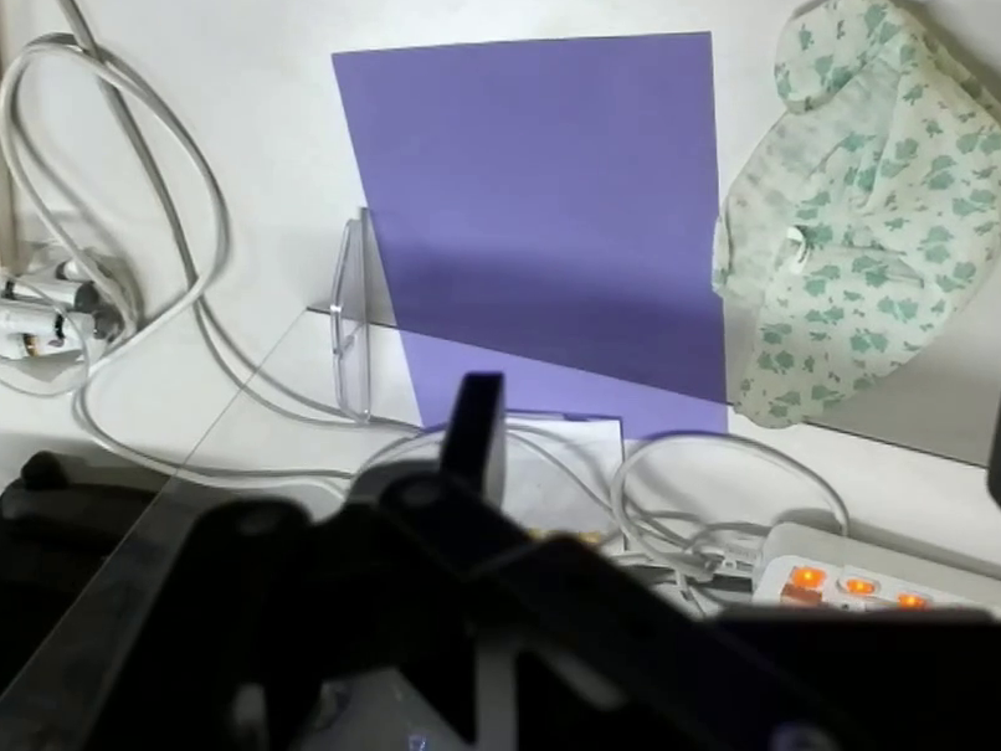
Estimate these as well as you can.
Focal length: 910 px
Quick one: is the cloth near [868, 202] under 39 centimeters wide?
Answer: yes
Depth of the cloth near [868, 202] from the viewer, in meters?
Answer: The camera is 0.565 meters from the cloth near [868, 202].
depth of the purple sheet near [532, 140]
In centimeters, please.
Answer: 62.9 centimeters.
